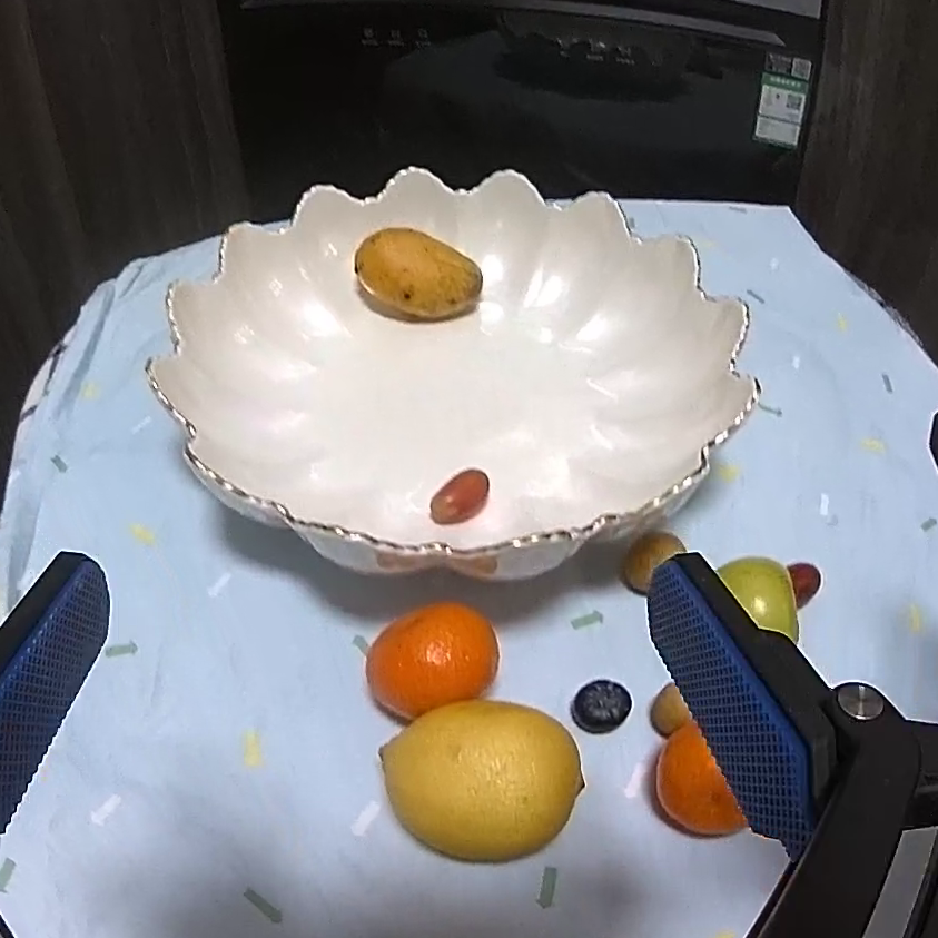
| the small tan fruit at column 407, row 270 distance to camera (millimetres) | 385 |
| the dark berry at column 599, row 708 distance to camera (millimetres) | 215 |
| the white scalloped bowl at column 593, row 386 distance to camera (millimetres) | 352 |
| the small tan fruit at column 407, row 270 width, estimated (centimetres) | 5 |
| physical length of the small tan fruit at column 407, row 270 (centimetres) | 8 |
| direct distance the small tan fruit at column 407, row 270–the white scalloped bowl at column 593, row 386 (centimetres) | 12 |
